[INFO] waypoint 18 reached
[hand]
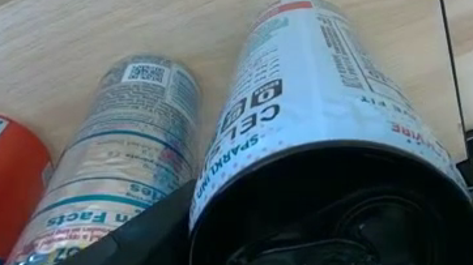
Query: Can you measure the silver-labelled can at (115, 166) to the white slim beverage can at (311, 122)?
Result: 9 centimetres
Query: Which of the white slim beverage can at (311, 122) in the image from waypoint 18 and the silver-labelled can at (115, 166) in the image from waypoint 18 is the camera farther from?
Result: the silver-labelled can
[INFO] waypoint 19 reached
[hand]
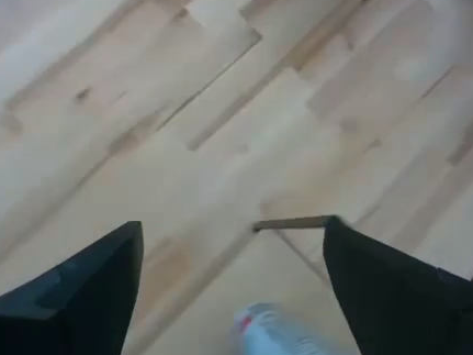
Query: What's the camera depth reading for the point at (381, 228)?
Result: 41 centimetres
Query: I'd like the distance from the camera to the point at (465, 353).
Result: 6 centimetres
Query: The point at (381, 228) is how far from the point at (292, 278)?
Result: 14 centimetres
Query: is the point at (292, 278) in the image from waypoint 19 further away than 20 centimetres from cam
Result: yes
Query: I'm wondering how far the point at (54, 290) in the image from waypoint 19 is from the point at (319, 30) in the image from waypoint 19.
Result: 44 centimetres
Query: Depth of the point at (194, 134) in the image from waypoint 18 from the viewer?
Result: 19 centimetres
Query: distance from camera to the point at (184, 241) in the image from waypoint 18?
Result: 8 centimetres
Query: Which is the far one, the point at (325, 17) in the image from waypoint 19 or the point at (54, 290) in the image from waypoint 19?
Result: the point at (325, 17) in the image from waypoint 19
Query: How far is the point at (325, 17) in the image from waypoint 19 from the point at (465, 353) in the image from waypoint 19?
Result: 44 centimetres
